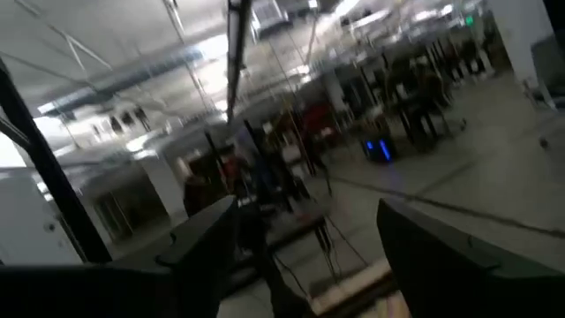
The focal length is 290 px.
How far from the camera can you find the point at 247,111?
5058 millimetres

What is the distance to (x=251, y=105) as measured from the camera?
16.588ft

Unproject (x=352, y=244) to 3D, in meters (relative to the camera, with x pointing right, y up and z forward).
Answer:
(0.735, -0.883, 3.010)

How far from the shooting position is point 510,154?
3384 millimetres

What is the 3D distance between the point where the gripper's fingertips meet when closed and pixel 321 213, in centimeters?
128.8

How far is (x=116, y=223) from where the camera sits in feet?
15.004

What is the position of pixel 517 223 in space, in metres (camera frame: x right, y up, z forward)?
(1.856, -0.497, 2.245)

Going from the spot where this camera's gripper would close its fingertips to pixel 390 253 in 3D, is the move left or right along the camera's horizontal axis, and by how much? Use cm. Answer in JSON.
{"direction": "right", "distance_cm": 2.5}

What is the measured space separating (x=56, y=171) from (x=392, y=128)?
17.430ft

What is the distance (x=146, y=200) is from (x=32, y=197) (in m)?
1.559

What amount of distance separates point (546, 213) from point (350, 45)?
386.8 centimetres

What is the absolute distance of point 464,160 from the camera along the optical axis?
12.383ft

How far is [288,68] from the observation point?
16.436 feet

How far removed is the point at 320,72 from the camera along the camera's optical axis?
202.36 inches

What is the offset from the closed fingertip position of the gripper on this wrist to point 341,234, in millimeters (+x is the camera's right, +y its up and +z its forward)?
(669, -845, 3223)

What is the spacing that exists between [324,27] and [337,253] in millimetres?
3793

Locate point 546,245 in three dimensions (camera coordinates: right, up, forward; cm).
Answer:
(180.1, -57.9, 194.3)

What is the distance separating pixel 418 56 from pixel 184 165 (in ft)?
15.045

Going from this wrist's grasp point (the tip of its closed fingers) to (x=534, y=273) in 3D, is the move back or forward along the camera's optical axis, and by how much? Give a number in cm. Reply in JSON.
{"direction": "back", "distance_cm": 5.4}

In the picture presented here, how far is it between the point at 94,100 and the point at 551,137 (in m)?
5.285

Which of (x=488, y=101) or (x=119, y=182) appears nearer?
(x=119, y=182)

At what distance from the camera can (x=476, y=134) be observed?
4444mm

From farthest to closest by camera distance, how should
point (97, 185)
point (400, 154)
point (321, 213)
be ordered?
point (400, 154) > point (97, 185) > point (321, 213)

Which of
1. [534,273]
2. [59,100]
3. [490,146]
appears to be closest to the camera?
[534,273]

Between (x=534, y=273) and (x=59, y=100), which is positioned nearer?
(x=534, y=273)

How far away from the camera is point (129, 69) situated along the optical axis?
10.926 feet

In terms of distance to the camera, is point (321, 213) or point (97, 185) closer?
point (321, 213)
